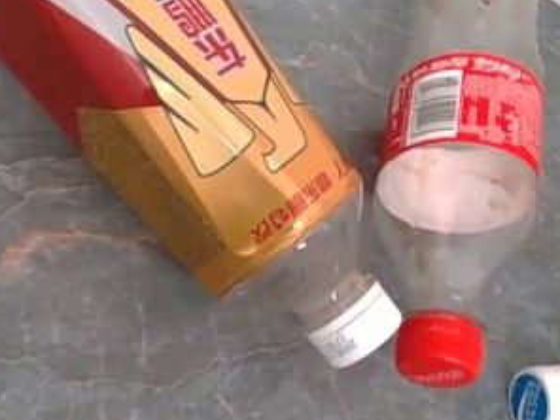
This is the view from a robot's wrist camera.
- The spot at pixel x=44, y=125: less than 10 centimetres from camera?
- no
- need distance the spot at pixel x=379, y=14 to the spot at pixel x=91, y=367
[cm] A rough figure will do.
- 24 centimetres
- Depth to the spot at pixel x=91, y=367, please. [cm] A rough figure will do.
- 24 centimetres
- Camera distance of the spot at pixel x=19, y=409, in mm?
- 220 millimetres
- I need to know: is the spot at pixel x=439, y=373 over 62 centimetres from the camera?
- no
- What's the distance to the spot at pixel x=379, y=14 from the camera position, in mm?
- 387 millimetres
